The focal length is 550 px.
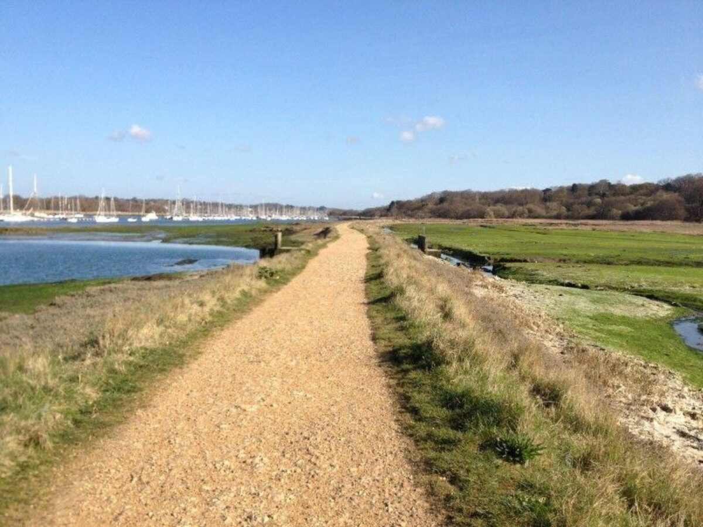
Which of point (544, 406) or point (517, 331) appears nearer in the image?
point (544, 406)

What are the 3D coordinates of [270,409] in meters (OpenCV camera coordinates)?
(-1.16, 2.08, 7.88)

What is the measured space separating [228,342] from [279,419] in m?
4.72

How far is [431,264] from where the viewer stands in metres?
32.2

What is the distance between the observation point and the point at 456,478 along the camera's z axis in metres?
5.80

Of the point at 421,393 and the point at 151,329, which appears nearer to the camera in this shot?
the point at 421,393

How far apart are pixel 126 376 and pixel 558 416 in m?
6.70

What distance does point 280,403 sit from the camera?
8109 mm

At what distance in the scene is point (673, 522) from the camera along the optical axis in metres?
5.14

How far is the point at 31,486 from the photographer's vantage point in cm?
543

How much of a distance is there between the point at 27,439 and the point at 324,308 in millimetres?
10571

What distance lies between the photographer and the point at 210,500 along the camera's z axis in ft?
17.4

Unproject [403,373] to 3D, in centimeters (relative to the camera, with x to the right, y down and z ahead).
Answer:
(91, 193, 962)

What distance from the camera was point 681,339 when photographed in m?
18.9

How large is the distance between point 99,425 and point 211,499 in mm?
2513

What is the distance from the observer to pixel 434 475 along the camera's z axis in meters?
5.90

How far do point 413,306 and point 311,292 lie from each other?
5.28 meters

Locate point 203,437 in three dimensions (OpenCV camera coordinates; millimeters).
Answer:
(-1825, 2150, 6797)

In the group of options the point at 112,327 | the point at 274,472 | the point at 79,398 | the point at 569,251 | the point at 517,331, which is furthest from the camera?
the point at 569,251

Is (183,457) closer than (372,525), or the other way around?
(372,525)

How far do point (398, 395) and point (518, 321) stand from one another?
36.2 ft

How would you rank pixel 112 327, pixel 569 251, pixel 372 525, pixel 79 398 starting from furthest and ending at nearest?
1. pixel 569 251
2. pixel 112 327
3. pixel 79 398
4. pixel 372 525

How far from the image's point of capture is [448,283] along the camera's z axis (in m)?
22.8
